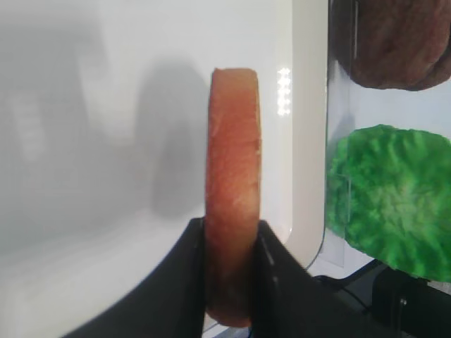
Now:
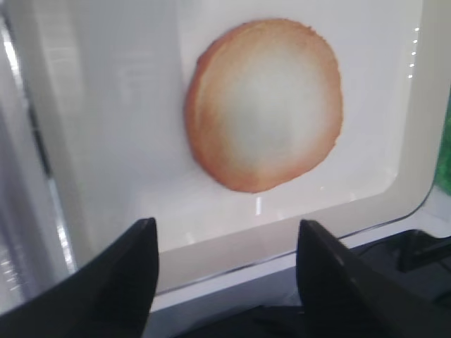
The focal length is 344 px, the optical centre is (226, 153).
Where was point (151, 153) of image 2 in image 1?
[8, 252]
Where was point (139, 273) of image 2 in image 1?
on the gripper
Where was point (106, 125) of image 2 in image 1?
out of view
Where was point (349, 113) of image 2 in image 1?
hidden
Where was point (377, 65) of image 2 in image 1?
hidden
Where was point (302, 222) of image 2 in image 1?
on the gripper
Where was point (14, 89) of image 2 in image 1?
out of view
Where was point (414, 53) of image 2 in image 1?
[291, 112]
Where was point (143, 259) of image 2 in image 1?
on the gripper
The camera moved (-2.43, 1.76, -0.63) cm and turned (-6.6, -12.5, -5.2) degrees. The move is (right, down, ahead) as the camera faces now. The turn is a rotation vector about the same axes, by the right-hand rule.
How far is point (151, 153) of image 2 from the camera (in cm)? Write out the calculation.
Match in image 1: (8, 252)
Lens distortion: small
Corrected for the turn = (8, 252) rotated by (6.6, 12.5, 5.2) degrees = (100, 188)
Parallax in x = 100 - 151 = -51 px
Pixels from centre = 100 - 226 = -126 px
Depth = (focal length * move right - pixels from centre * move ahead) / parallax = (344 * (-2.43) - (-126) * (-0.63)) / (-51) = (-835.92 - 79.38) / (-51) = -915.3 / (-51) = 17.9 cm
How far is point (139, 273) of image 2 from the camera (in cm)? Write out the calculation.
Match in image 1: it moves with the camera, so can't triangulate
Depth ≈ 9.8 cm
